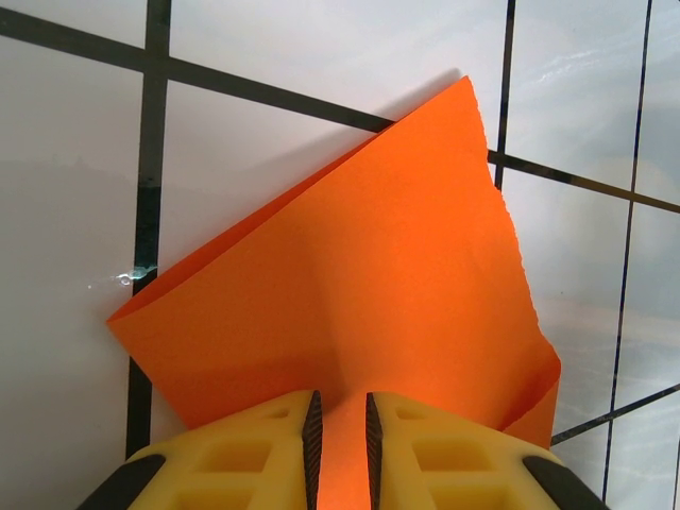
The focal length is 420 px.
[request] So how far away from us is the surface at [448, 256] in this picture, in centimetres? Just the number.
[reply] 11.6
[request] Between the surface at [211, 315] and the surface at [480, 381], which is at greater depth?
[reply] surface at [480, 381]
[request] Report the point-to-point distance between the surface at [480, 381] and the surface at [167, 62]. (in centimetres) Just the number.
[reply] 11.8
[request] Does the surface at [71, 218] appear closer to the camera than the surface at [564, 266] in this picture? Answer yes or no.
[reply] yes
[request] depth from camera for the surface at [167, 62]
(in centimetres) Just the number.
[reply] 7.3
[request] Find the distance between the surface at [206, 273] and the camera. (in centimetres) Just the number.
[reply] 7.8
